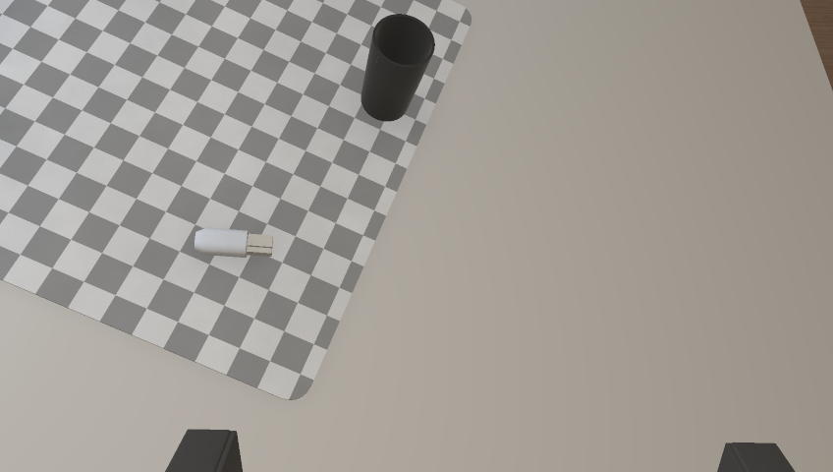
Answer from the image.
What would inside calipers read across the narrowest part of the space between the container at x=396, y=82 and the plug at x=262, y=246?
11.5 cm.
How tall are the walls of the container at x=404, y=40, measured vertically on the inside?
6.5 cm.
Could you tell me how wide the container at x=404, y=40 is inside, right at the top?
3.6 cm.
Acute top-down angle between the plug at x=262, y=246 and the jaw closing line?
1°.
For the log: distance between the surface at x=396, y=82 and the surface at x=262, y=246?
13.2 cm.
